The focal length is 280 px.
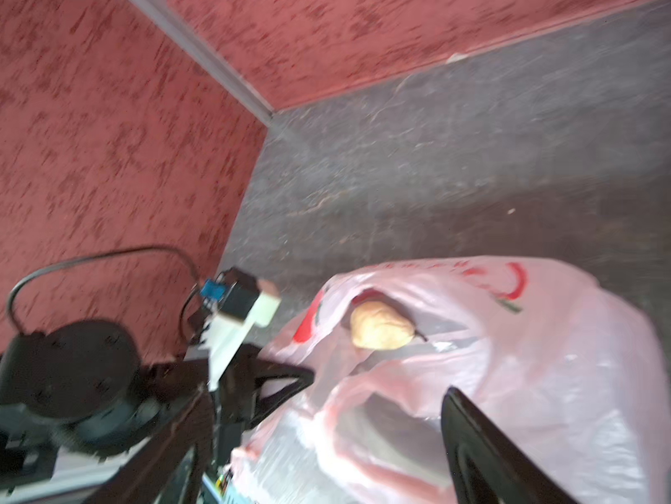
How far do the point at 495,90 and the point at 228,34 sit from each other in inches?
23.56

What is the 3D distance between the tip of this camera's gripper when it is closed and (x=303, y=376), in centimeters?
21.5

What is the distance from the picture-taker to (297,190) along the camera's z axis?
670mm

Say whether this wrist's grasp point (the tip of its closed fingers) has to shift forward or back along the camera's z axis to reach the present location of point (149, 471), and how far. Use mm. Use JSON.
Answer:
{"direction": "back", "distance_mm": 33}

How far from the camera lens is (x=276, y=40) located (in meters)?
0.63

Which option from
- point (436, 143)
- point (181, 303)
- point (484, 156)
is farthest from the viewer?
point (181, 303)

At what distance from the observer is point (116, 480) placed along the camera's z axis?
0.06 m

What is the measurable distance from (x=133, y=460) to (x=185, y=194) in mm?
782

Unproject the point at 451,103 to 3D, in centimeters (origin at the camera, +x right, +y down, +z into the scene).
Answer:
(20.3, -24.4, 50.1)

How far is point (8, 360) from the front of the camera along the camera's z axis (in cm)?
15.4

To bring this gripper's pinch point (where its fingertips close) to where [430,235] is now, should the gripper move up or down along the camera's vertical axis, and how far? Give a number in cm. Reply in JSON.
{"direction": "up", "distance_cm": 7.3}

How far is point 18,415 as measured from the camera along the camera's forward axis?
0.15 meters

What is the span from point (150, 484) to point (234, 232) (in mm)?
754

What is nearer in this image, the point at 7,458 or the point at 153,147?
the point at 7,458

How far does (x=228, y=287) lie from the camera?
0.759 ft

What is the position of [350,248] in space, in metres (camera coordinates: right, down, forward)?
(0.027, -0.007, 0.529)

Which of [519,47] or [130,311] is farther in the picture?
[130,311]

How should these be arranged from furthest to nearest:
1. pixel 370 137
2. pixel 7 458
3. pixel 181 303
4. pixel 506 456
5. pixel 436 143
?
pixel 181 303 > pixel 370 137 > pixel 436 143 > pixel 7 458 > pixel 506 456

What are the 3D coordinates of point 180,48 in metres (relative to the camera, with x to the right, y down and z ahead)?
(-0.391, -0.480, 0.681)

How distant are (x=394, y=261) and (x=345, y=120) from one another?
0.35 meters

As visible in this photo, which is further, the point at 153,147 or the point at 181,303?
the point at 181,303

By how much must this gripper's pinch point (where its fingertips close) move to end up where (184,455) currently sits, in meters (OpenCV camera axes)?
(-0.036, 0.004, -0.018)

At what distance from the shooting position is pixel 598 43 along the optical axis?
39.5cm

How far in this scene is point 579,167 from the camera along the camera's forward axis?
0.36 m

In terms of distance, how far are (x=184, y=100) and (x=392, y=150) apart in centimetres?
55.6

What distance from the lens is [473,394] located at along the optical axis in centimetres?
21.1

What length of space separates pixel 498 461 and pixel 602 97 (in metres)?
0.49
